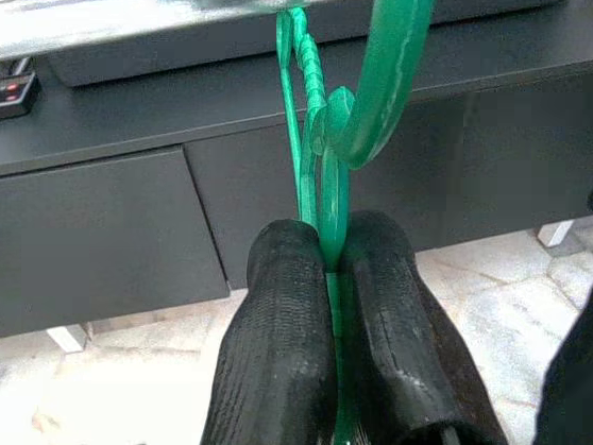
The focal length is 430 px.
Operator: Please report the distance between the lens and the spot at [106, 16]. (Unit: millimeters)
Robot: 66
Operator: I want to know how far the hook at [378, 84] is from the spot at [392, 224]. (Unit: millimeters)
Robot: 34
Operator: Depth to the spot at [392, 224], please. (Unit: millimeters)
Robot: 86
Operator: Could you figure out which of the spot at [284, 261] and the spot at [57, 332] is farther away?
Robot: spot at [57, 332]
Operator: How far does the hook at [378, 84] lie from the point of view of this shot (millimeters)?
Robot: 59
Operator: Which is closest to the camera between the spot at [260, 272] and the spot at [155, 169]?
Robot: spot at [260, 272]
